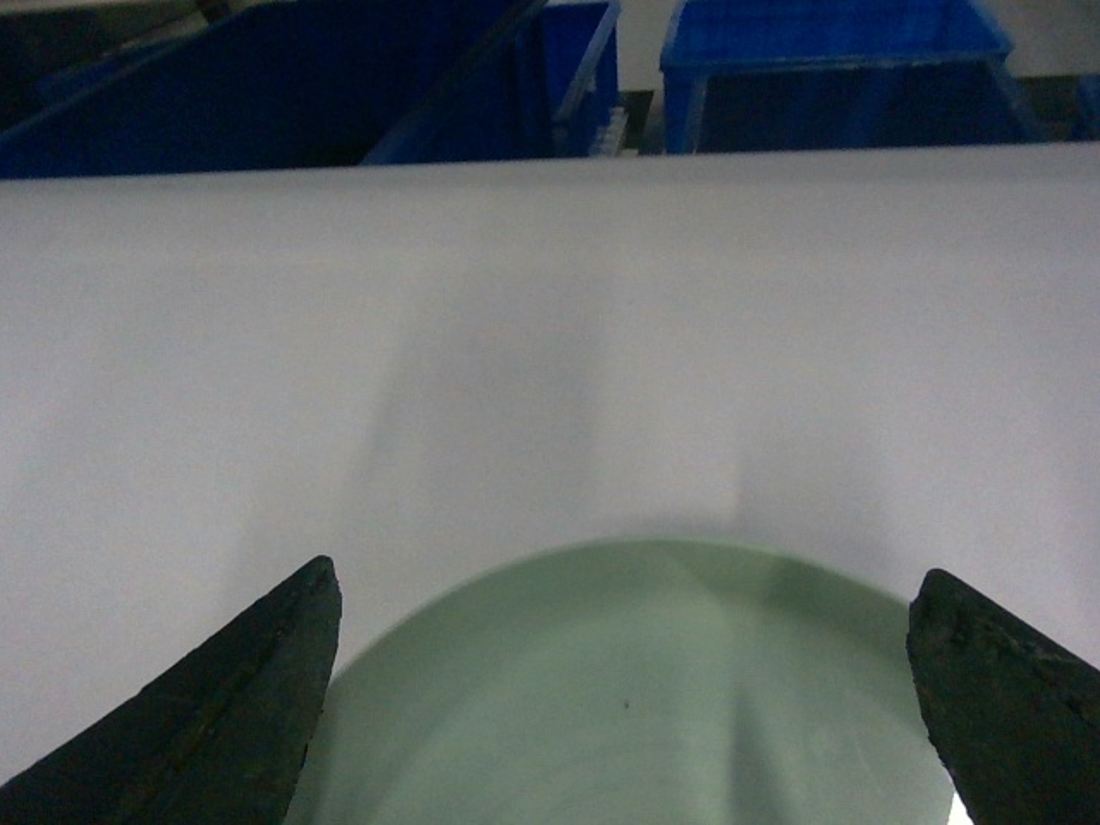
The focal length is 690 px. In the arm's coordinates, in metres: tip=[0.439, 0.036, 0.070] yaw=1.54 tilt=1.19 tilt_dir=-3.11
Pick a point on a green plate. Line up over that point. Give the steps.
Green plate: pixel (636, 686)
Going straight down, the gripper lands at: (647, 721)
Gap right in the image ≈ -0.002 m
Gap up in the image ≈ 0.007 m
Image right, in the arm's axes = (cos(yaw), sin(yaw)) = (cos(1.54), sin(1.54)) = (0.031, 1.000)
Image up, in the arm's axes = (-sin(yaw), cos(yaw)) = (-1.000, 0.031)
Move = gap right * image right + gap up * image up = -0.002 * (0.031, 1.000) + 0.007 * (-1.000, 0.031) = (-0.007, -0.002) m
Goal = tip + move = (0.439, 0.036) + (-0.007, -0.002) = (0.432, 0.034) m
Length of the move = sqrt((-0.007)^2 + (-0.002)^2) = 0.007 m
Already lined up (within 0.02 m)? 0.007 < 0.02, so yes
